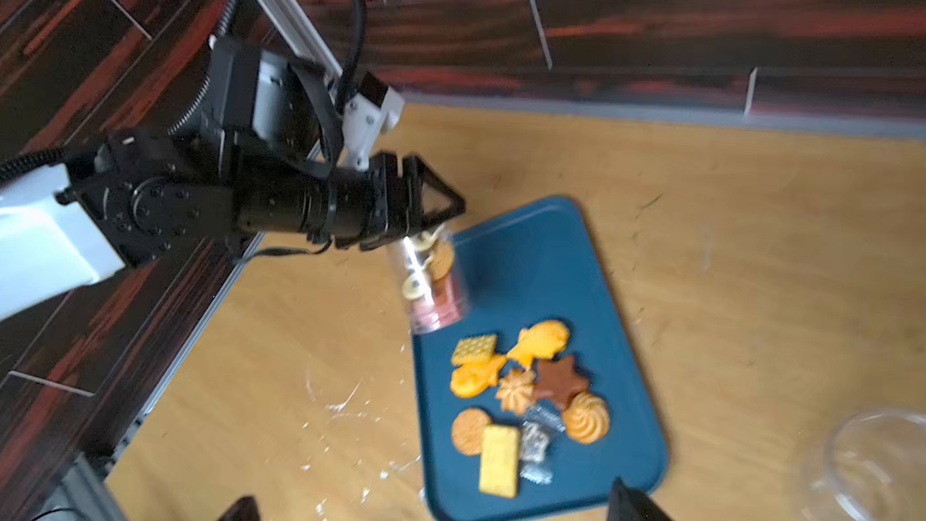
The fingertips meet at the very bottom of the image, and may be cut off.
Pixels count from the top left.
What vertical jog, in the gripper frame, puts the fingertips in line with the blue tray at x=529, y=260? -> Move 5.2 in down.
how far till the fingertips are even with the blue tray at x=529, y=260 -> 15.6 in along the approach axis.
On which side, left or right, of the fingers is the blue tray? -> Hmm, right.
